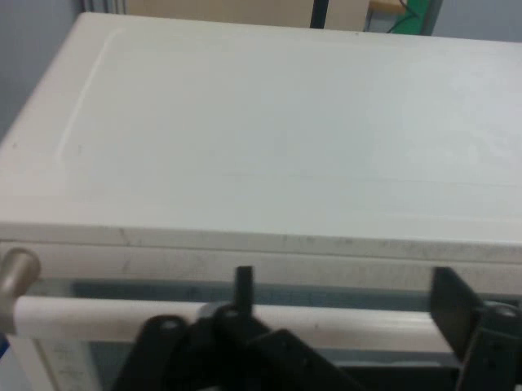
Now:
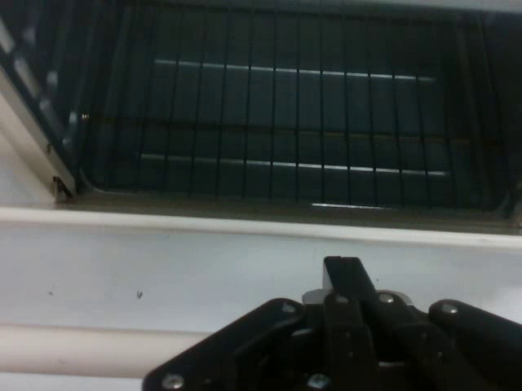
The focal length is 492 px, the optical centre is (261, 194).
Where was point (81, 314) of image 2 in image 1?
out of view
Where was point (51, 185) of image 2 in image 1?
out of view
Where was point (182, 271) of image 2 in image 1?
out of view
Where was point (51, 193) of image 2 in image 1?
out of view
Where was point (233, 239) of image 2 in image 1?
out of view
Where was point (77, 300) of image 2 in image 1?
out of view
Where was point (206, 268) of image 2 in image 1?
out of view
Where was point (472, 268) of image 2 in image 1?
out of view
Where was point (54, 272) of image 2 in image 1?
out of view
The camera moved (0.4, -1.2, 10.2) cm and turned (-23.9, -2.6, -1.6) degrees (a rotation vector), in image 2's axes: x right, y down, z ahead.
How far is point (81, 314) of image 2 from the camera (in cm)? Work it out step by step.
Match in image 1: out of view, so can't triangulate
Depth by eye ≈ 42.9 cm
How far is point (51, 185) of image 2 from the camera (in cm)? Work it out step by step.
Match in image 1: out of view, so can't triangulate
Depth by eye ≈ 38.3 cm
